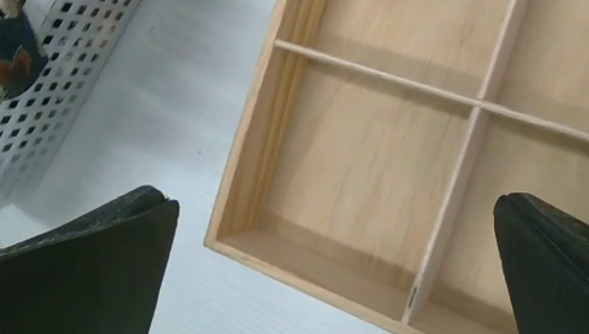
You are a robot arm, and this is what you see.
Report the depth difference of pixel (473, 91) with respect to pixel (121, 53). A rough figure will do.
-4 in

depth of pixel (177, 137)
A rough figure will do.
15 in

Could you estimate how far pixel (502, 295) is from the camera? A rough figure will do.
11 in

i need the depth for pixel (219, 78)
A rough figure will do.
14 in

